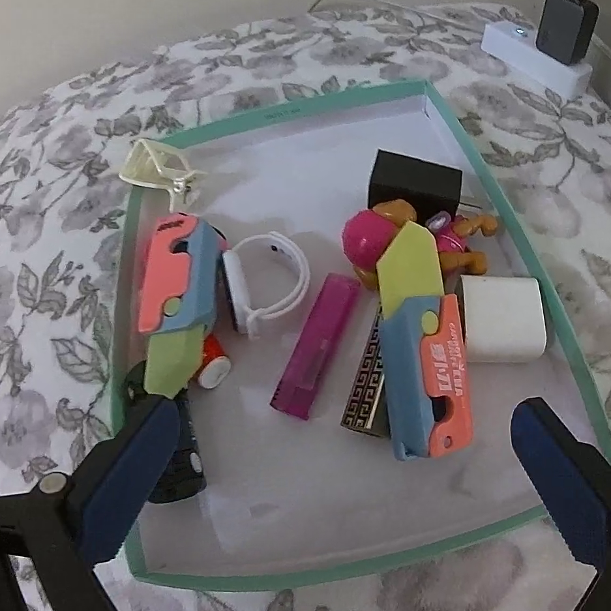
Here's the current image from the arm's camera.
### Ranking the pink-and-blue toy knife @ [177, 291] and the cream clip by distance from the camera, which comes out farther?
The cream clip.

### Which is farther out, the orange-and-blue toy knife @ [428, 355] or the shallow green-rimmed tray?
The shallow green-rimmed tray.

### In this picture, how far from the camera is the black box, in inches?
Around 8.4 inches.

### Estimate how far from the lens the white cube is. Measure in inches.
Around 7.2 inches.

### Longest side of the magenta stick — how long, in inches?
Around 3.1 inches.

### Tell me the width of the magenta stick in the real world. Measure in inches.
Around 0.8 inches.

